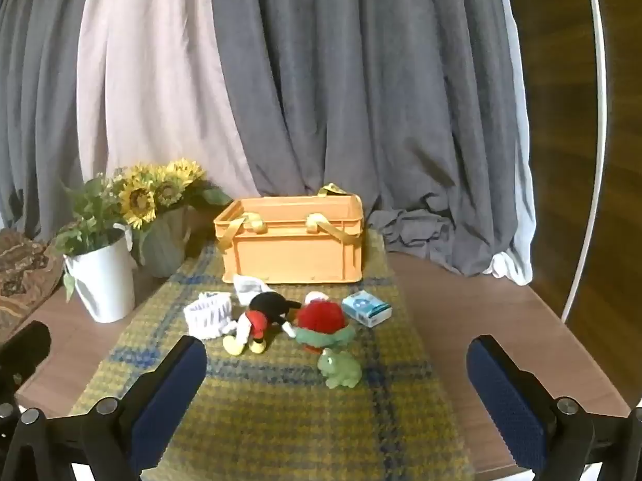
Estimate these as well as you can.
How wide is the orange bin from the gripper's point of view? Measure in cm. Tell me briefly. 28 centimeters, roughly.
How far away from the viewer does the orange bin sit? Measure in cm. Tell me briefly. 62 centimeters or so.
Depth to the patterned cloth at (273, 462), please. Measure in cm. Tell me briefly. That's 28 centimeters.
